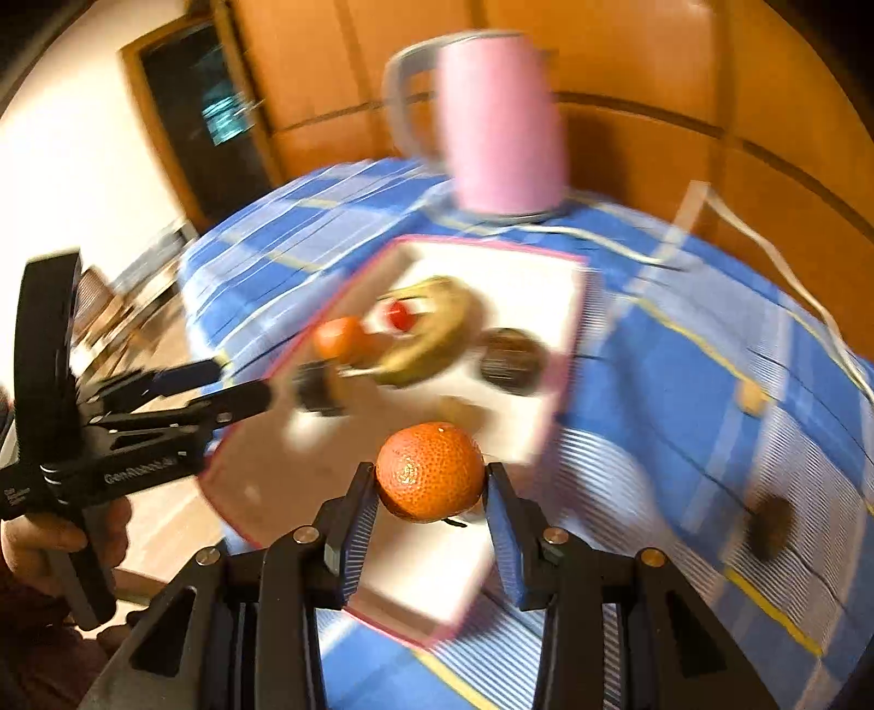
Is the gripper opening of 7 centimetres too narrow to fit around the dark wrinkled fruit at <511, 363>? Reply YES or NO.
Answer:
NO
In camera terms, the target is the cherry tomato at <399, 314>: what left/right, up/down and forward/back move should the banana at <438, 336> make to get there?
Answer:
left by 3.0 centimetres, up by 2.2 centimetres, forward by 3.1 centimetres
